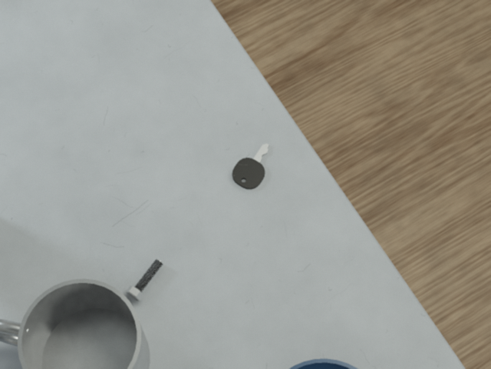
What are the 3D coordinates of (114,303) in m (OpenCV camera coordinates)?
(-0.100, 0.091, 0.713)

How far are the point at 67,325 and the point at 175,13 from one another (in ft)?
0.981

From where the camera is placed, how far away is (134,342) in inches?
29.01

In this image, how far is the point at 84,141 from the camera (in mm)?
803

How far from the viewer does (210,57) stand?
83.5cm

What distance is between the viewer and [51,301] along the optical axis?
27.17 inches

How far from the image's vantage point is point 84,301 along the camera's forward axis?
724 mm

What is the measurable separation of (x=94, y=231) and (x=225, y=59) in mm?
194

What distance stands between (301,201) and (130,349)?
7.37 inches

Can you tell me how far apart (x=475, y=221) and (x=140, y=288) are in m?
0.847

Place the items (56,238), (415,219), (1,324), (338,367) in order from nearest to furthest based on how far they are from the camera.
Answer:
1. (1,324)
2. (338,367)
3. (56,238)
4. (415,219)

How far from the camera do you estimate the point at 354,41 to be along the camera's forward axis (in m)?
1.581

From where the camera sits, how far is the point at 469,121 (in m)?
1.530

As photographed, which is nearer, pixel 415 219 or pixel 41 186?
pixel 41 186

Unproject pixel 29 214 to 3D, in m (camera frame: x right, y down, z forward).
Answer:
(-0.180, 0.025, 0.778)

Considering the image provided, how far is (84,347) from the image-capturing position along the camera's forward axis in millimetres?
735

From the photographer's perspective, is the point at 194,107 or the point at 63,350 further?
the point at 194,107
